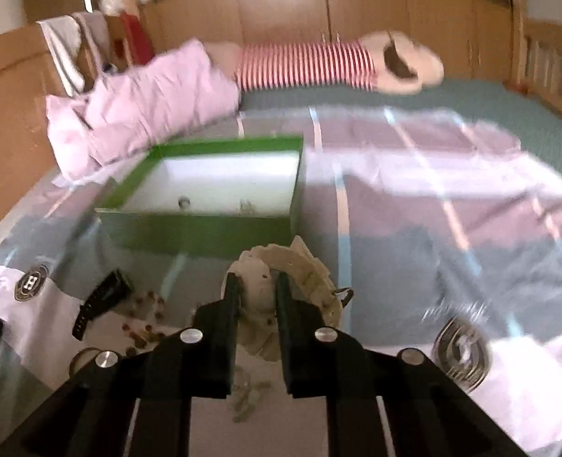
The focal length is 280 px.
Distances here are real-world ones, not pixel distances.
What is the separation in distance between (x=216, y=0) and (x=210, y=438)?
139.7cm

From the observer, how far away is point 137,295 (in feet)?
1.034

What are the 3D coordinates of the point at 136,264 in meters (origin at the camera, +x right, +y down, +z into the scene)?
(-0.199, 0.052, 0.355)

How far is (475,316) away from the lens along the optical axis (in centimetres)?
24.2

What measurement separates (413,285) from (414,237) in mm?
68

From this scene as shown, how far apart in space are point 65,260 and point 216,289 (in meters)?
0.262

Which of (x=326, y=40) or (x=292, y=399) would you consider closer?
(x=292, y=399)

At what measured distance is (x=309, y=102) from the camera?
80.2cm

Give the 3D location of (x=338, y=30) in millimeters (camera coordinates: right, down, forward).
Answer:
(269, -855, 1001)

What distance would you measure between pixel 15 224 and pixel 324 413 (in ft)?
2.383

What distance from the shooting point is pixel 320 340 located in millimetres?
75

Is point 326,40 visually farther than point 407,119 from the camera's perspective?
Yes

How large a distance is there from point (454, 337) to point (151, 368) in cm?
28.2

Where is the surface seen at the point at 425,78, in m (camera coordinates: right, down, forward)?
(0.537, -0.530, 0.828)

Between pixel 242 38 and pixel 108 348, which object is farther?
pixel 242 38

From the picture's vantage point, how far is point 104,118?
60.7 cm

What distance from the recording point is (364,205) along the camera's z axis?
0.398m

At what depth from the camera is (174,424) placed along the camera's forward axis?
4.4 centimetres

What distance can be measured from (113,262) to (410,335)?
0.392 meters

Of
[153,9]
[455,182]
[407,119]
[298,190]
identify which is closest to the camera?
[298,190]

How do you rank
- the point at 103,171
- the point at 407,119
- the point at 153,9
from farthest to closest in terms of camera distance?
the point at 153,9 → the point at 407,119 → the point at 103,171

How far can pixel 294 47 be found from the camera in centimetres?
94.5

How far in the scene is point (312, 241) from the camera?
14.44 inches
